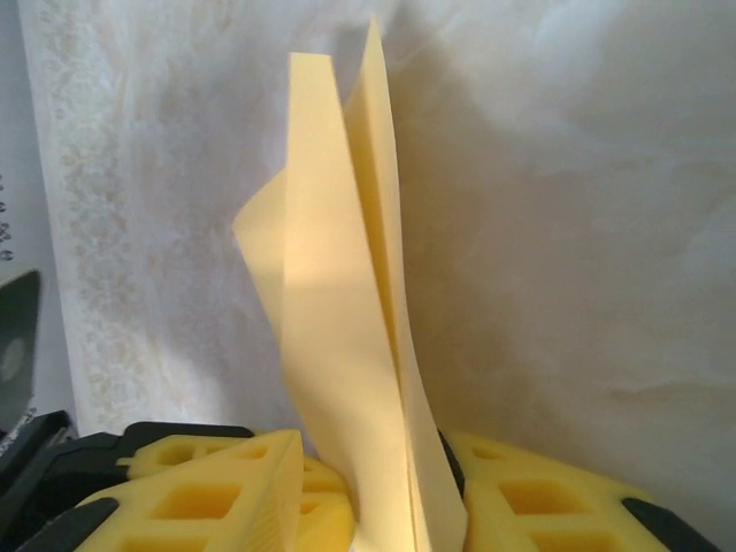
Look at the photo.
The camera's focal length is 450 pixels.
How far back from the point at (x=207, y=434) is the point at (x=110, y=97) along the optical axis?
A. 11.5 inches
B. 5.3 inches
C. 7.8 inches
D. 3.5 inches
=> B
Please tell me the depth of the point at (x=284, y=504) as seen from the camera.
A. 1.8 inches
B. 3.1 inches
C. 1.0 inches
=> B
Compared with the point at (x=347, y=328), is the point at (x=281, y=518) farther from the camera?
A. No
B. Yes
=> A
